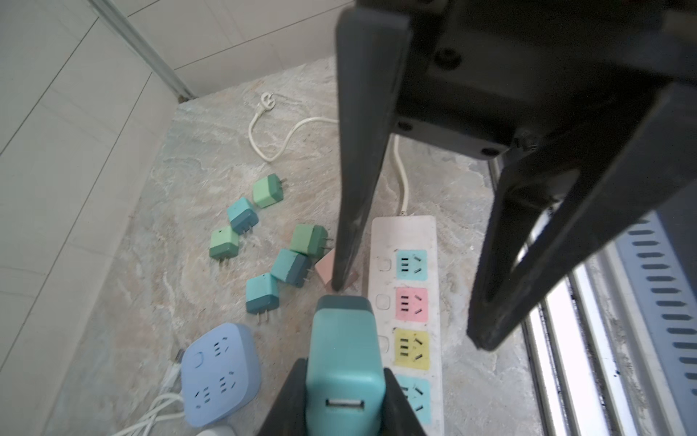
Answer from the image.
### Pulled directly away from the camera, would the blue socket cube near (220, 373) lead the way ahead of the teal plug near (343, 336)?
yes

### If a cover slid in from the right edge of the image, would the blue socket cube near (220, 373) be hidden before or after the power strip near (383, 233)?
after

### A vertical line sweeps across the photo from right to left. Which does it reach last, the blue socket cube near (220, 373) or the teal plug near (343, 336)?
the blue socket cube

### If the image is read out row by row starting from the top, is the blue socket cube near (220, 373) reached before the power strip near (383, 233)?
no

